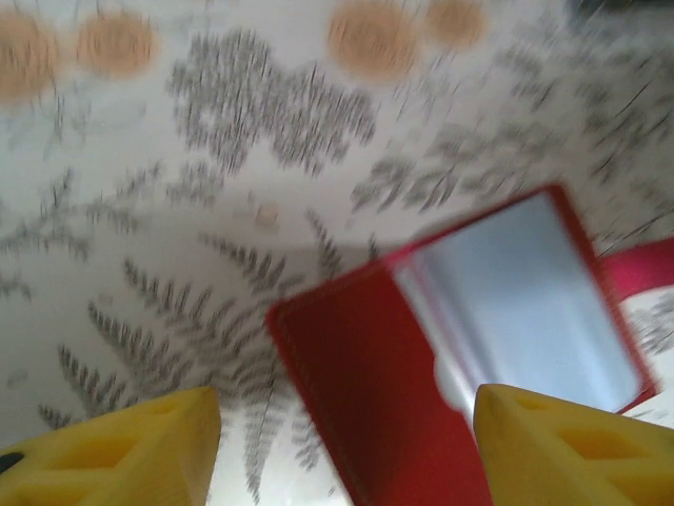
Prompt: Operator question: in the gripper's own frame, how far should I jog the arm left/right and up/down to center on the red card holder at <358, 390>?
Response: 0.5 centimetres to the right; 4.5 centimetres down

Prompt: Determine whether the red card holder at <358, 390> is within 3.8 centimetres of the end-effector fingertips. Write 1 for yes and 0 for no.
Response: 0

